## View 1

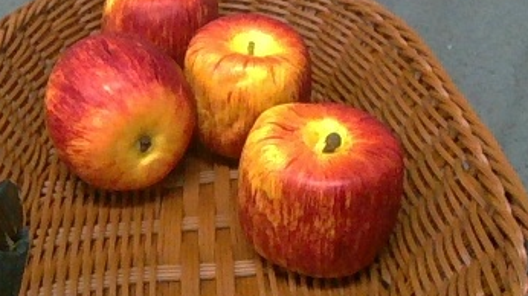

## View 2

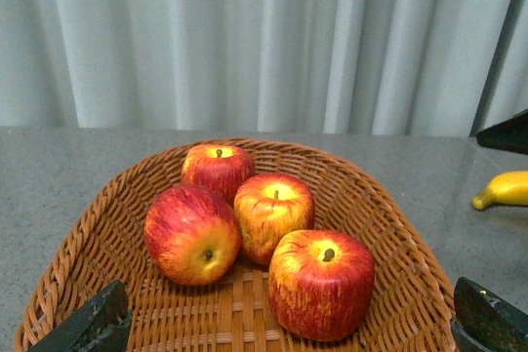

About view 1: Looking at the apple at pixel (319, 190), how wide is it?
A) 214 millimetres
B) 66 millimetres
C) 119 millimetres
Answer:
B) 66 millimetres
